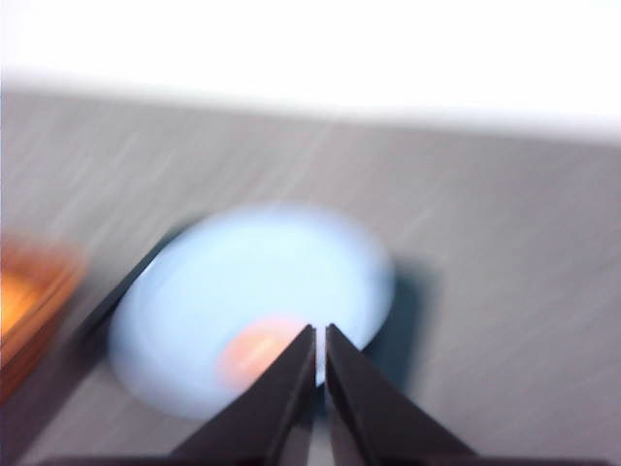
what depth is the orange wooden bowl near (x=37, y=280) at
About 34.4 centimeters.

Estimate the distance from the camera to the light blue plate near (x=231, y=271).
About 39.7 centimeters.

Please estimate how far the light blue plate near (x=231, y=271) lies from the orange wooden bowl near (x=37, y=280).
About 15.0 centimeters.

